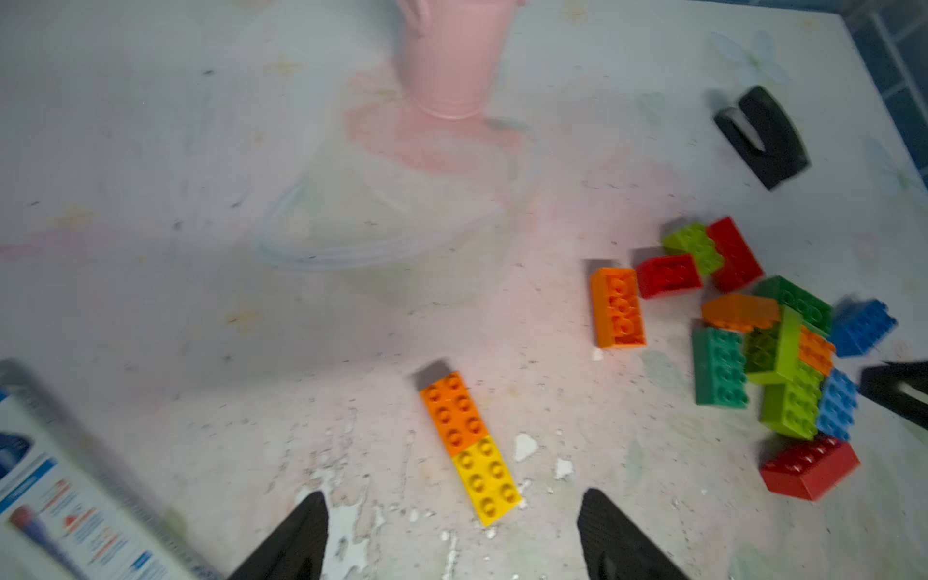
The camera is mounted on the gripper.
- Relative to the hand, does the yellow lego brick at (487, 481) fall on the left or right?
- Should be right.
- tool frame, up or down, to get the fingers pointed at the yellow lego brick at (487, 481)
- Move down.
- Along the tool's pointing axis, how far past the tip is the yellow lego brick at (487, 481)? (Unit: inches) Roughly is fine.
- Around 4 in forward.
